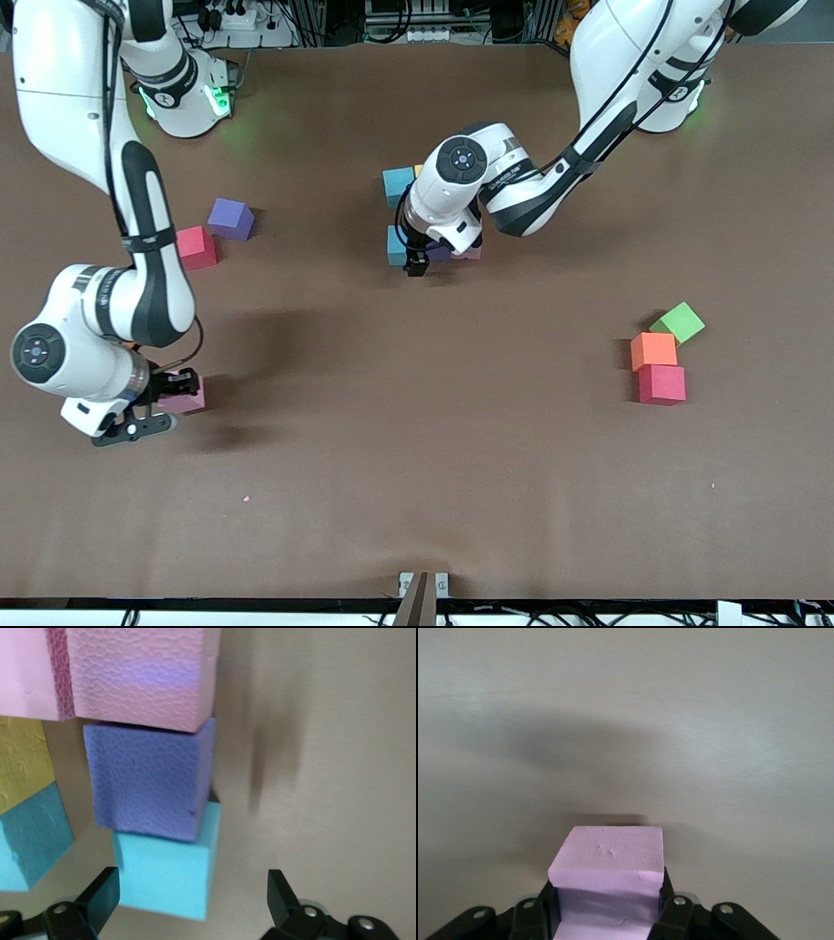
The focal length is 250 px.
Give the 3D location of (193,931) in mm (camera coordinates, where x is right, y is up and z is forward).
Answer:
(-17, -147, 254)

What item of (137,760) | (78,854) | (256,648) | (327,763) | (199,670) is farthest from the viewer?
(78,854)

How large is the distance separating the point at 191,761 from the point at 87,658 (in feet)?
0.207

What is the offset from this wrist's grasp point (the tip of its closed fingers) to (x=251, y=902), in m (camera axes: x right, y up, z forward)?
(0.048, -0.043, 0.064)

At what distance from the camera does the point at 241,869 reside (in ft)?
0.705

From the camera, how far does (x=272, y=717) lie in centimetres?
16.3

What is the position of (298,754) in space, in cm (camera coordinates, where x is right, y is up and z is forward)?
(6.0, 2.2, 17.0)

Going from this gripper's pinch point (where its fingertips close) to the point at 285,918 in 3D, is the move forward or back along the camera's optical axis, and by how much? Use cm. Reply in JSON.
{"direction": "back", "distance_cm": 4.9}

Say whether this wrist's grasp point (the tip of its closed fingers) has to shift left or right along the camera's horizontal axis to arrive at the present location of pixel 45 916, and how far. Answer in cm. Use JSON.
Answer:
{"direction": "left", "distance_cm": 5.5}

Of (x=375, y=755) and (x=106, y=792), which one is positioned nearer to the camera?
(x=106, y=792)

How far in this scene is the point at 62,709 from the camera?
0.123 meters

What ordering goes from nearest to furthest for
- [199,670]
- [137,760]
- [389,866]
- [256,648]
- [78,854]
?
[199,670]
[137,760]
[256,648]
[389,866]
[78,854]

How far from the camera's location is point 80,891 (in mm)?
255

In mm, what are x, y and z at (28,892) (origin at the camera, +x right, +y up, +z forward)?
(-194, -114, 267)

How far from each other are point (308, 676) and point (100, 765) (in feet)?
0.426

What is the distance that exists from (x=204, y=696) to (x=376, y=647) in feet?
0.343

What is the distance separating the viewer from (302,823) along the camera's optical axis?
189 millimetres

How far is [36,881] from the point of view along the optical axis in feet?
0.604

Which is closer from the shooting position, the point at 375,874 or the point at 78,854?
the point at 375,874

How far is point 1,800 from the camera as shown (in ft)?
0.511

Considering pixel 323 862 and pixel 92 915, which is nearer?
pixel 92 915

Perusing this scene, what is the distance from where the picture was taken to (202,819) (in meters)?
0.165

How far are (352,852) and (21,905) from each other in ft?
1.114

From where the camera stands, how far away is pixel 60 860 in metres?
0.242

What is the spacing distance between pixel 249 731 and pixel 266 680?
0.033 metres

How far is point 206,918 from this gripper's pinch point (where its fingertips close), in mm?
104

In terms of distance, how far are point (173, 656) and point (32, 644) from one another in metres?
0.063
